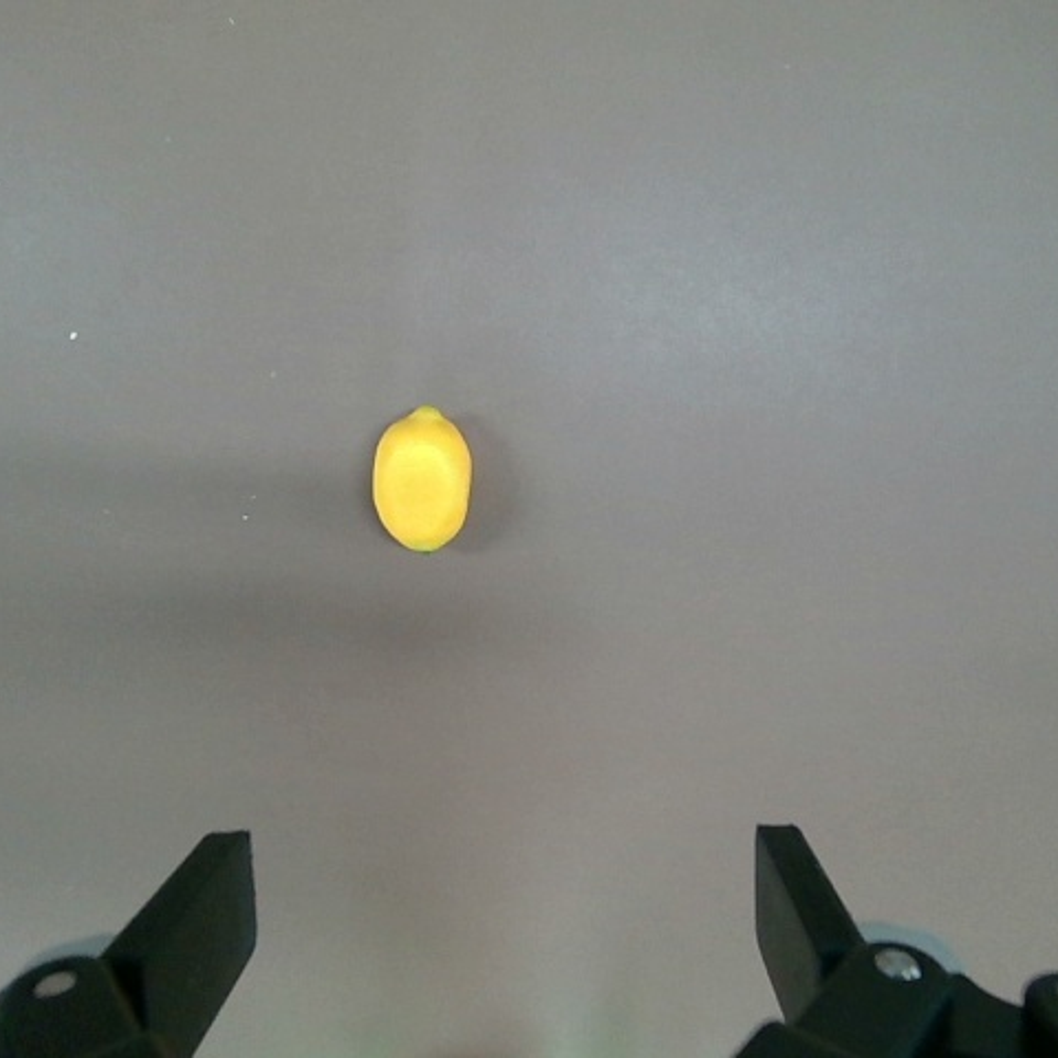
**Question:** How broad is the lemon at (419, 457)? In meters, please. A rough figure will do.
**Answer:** 0.06

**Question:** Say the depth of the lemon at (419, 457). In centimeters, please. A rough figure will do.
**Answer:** 51

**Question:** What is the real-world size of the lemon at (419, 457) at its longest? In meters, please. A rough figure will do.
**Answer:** 0.09

